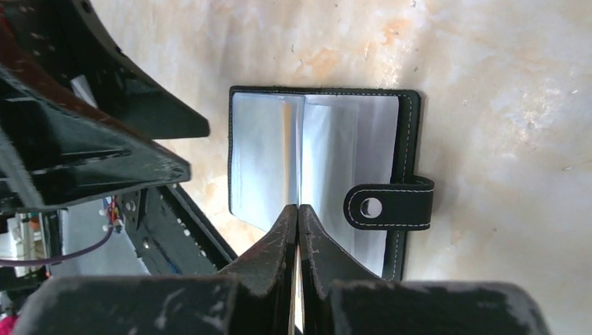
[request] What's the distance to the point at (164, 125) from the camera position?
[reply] 24.9 centimetres.
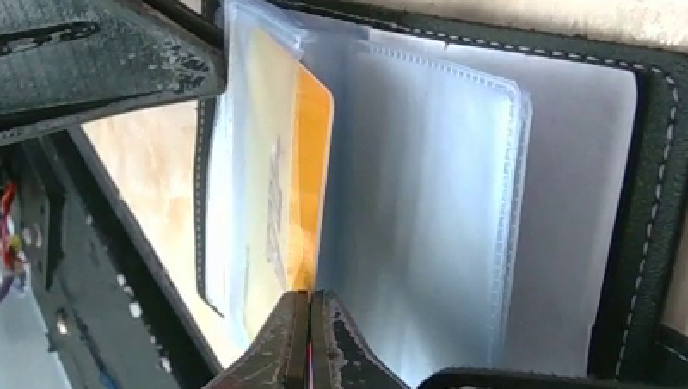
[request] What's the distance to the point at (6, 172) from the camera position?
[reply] 44.5 centimetres.
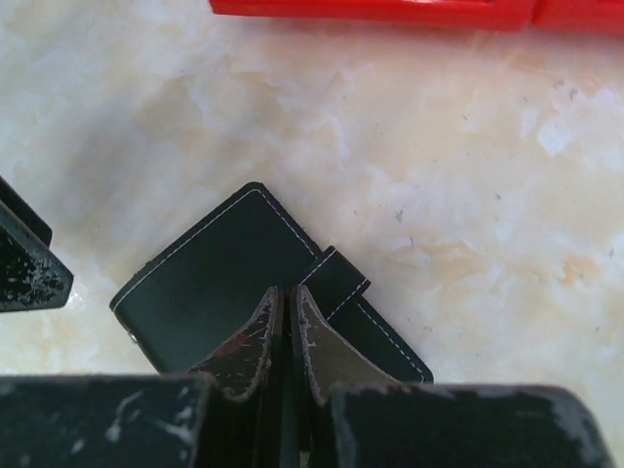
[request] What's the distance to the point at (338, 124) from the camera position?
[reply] 18.3 centimetres.
